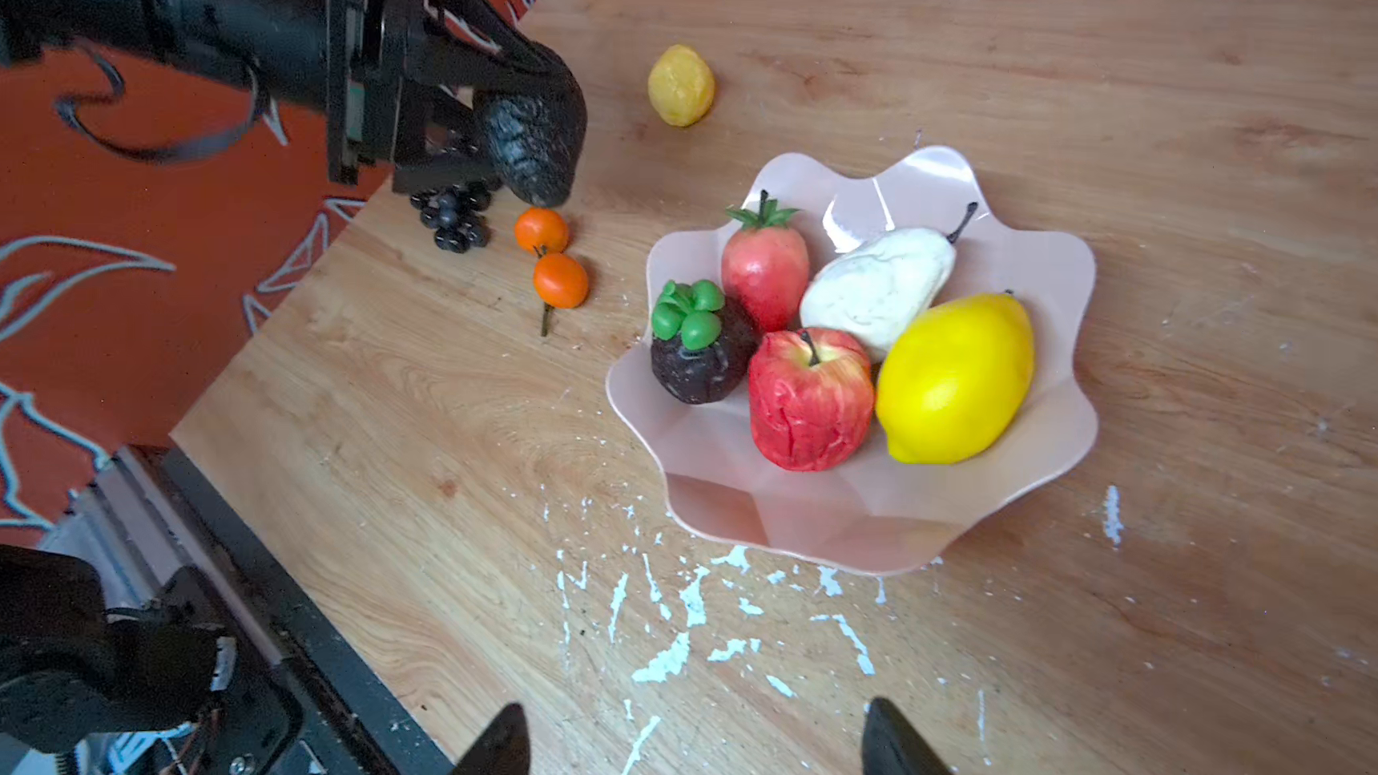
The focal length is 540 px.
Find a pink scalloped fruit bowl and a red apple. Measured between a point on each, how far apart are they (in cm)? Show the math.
Pink scalloped fruit bowl: at (868, 517), depth ≈ 28.0 cm
Red apple: at (808, 369), depth ≈ 27.6 cm
Difference in the image plane ≈ 7.8 cm
Depth difference = 28.0 - 27.6 = 0.4 cm
Distance = sqrt(difference in the image plane^2 + depth difference^2) = sqrt(7.8^2 + 0.4^2) = 7.8 cm
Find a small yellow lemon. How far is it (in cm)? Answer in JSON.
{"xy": [958, 369], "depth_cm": 24.8}
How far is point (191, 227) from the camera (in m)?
0.541
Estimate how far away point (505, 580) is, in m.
0.360
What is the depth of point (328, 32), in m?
0.217
